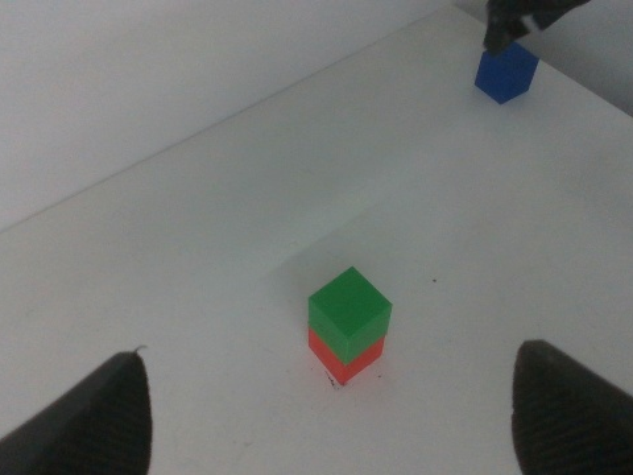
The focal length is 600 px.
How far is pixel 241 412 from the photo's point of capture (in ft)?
1.779

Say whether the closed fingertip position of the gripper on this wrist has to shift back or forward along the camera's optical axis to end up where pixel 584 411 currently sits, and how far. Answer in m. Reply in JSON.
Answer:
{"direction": "back", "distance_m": 0.029}

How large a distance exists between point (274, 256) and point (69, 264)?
0.222 m

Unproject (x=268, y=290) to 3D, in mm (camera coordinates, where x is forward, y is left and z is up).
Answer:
(616, 50, -55)

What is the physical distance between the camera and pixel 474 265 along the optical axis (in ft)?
2.047

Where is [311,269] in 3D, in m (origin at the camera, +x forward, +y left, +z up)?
(0.630, 0.005, -0.034)

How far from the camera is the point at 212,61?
69.7 centimetres

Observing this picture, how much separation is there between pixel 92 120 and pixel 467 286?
43.6 centimetres

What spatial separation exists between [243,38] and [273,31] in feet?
0.138

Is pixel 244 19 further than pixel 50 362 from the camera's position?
Yes

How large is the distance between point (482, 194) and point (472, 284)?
121 millimetres

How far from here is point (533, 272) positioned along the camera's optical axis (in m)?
0.617

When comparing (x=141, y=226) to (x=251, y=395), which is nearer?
(x=251, y=395)

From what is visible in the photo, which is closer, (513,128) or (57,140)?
(57,140)

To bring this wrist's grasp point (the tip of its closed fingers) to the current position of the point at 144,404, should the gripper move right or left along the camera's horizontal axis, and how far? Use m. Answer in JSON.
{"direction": "left", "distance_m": 0.037}

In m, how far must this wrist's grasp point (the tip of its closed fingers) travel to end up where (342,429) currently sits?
0.435

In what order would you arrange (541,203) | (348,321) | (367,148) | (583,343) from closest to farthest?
(348,321), (583,343), (541,203), (367,148)

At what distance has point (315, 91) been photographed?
0.792 meters

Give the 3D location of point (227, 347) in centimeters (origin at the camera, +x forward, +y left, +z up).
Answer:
(58.0, 8.7, -10.7)

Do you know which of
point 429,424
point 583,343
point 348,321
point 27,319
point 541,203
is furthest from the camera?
point 541,203

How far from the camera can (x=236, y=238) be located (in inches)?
25.93

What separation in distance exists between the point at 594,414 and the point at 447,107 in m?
0.715

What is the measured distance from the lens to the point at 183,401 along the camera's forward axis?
55.0cm

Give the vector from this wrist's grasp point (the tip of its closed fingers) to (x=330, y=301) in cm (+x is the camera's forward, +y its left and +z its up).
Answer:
(37.2, -0.7, -2.4)

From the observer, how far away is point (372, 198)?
683 millimetres

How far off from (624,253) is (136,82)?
1.805ft

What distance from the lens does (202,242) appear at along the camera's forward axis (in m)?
0.658
